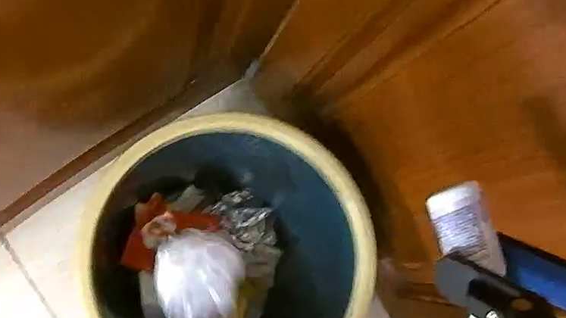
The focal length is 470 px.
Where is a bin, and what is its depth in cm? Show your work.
Position in the image: (352, 301)
Edge pixels: (75, 260), (375, 268)
Size in the image = sqrt((375 - 75)^2 + (268 - 260)^2) = 300 px
Actual size ≈ 23.5 cm
Depth = focal length * actual size / size in the image = 470 * 23.5 / 300 = 36.8 cm
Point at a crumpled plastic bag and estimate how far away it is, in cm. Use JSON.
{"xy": [195, 280], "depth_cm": 44.8}
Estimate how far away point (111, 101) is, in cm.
37.7
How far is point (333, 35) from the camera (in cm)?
34.2
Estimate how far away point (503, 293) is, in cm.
11.3
